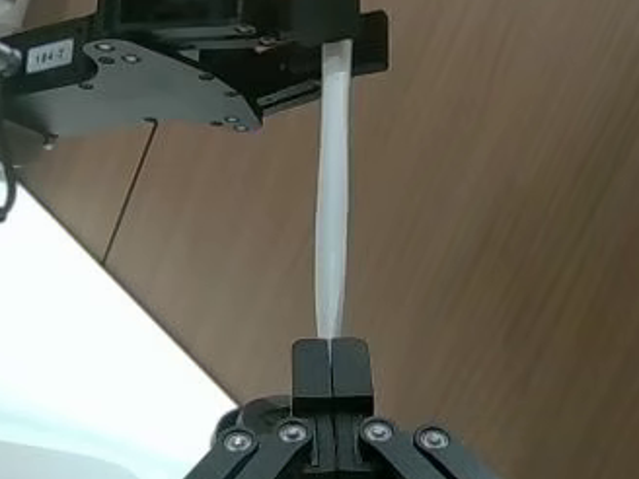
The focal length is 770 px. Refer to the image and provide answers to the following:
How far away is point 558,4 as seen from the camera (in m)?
0.48

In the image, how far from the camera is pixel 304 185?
618mm

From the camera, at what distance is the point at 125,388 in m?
0.59

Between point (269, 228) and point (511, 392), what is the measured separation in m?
0.24

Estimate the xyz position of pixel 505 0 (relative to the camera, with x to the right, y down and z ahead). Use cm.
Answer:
(12.4, -15.9, 50.6)

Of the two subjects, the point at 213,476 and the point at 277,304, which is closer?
the point at 213,476

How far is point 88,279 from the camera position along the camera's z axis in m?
0.76

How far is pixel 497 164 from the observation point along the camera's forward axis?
503 mm

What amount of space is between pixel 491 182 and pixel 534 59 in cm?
8.3

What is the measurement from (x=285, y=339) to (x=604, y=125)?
0.29 m

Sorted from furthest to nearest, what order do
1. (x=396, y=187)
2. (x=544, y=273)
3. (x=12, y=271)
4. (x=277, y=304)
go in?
1. (x=12, y=271)
2. (x=277, y=304)
3. (x=396, y=187)
4. (x=544, y=273)

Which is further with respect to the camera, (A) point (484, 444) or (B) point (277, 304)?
(B) point (277, 304)

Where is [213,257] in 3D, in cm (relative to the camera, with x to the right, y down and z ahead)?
(-9.6, 1.6, 68.8)

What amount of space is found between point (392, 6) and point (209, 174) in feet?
0.77

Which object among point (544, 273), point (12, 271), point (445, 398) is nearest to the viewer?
point (544, 273)

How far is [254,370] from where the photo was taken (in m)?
0.64

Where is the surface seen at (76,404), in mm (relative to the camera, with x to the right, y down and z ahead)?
(-171, 116, 541)

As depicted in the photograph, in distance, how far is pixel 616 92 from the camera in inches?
17.87

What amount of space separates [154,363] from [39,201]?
350mm

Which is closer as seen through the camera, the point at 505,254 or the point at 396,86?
the point at 505,254

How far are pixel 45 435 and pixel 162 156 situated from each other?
1.094 ft

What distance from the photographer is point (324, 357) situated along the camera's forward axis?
156 mm

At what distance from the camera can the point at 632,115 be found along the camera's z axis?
44.7cm
